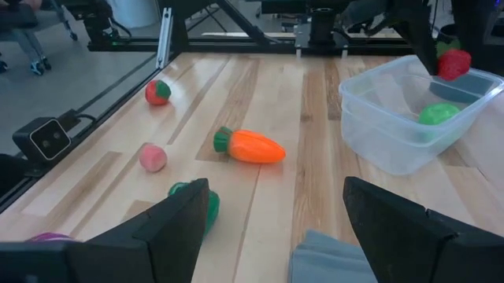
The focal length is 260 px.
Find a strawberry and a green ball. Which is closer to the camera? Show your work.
Strawberry: pixel (453, 61), depth ≈ 25.0 cm
Green ball: pixel (438, 112), depth ≈ 31.9 cm
Compare the depths: 25.0 < 31.9
Closer to the camera: strawberry
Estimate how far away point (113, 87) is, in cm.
260.4
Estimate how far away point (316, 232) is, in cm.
24.0
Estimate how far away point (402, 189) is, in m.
0.284
